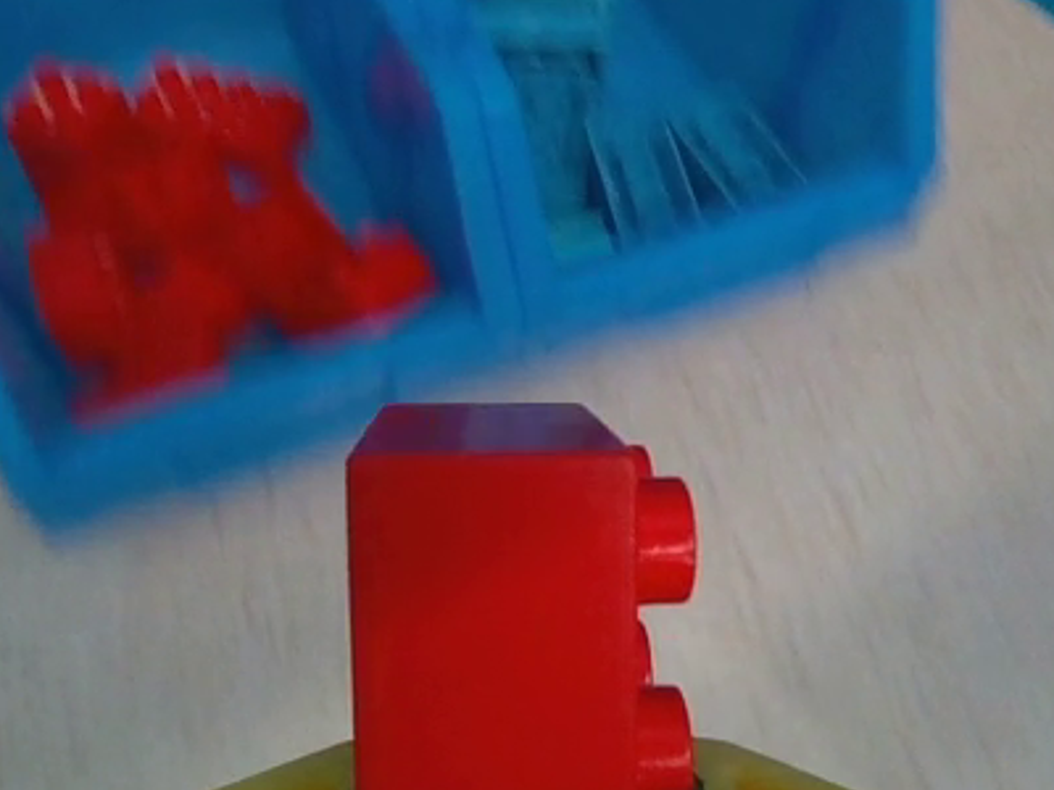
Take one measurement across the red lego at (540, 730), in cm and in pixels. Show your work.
Actual size ~ 2.4 cm
Edges: (357, 730), (689, 730)
Size in pixels = 689 - 357 = 332 px
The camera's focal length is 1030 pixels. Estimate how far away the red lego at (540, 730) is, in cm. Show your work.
Depth = focal length * actual size / size in pixels = 1030 * 2.4 / 332 = 7.4 cm
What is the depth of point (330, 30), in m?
0.381
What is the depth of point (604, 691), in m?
0.071
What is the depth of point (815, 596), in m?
0.322
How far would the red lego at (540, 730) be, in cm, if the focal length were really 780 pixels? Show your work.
Depth = focal length * actual size / size in pixels = 780 * 2.4 / 332 = 5.6 cm
